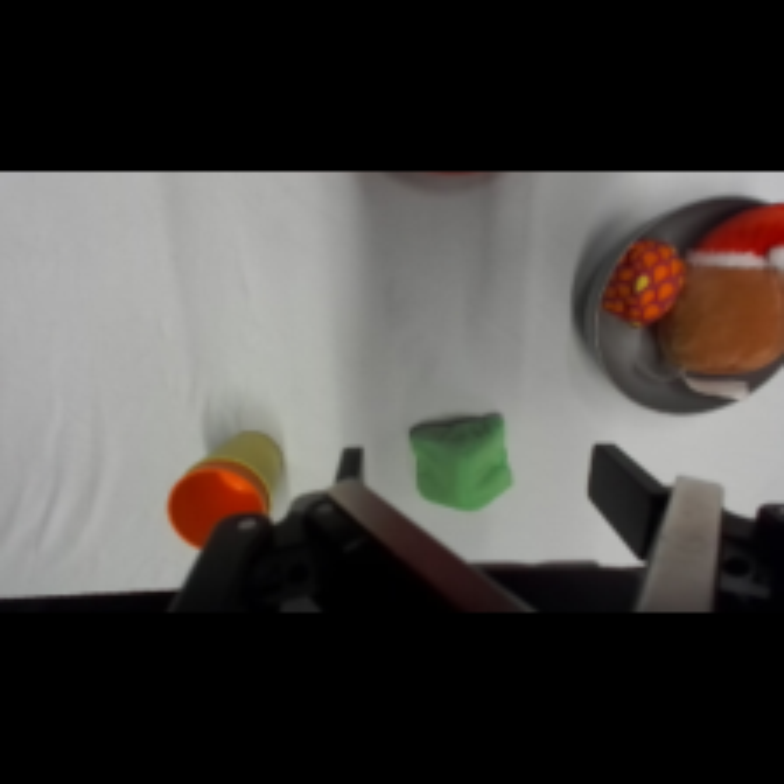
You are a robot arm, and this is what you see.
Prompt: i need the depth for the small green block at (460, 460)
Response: 15.8 inches

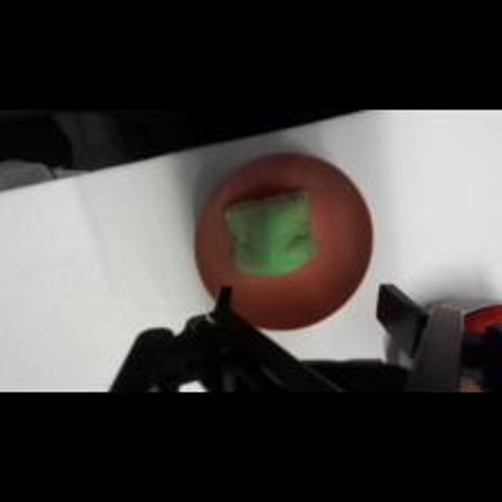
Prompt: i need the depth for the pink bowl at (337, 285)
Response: 11.5 inches

